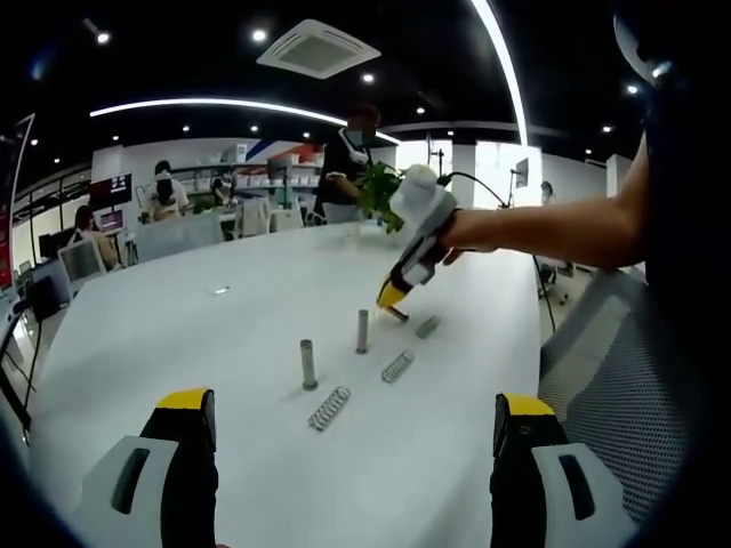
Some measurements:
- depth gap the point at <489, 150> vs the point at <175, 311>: 3.81 m
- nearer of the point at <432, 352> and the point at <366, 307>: the point at <432, 352>
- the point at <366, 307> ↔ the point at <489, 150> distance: 5.53 m
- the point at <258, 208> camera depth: 2.59 m
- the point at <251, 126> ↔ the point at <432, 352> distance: 5.57 m
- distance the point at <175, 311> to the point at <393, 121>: 5.58 m
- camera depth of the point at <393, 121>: 4.47 m
